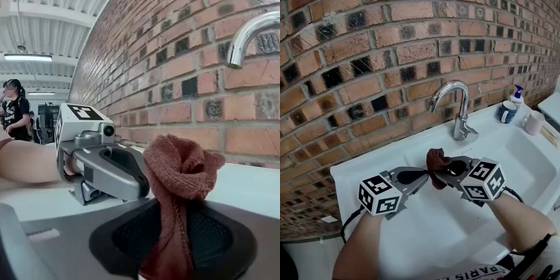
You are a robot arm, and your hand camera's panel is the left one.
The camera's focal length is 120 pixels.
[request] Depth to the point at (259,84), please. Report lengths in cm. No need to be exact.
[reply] About 12 cm.
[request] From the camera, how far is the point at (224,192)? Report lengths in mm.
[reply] About 163 mm.
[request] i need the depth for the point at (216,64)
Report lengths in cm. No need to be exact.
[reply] About 19 cm.
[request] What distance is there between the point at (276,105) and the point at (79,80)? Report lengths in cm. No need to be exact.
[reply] About 240 cm.
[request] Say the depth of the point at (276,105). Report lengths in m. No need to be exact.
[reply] About 0.10 m.
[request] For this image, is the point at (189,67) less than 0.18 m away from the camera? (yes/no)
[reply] No.
